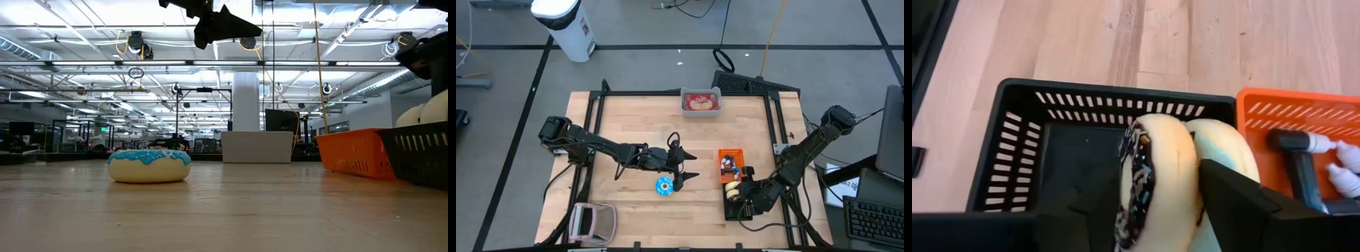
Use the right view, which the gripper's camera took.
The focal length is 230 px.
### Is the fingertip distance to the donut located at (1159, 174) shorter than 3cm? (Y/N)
Y

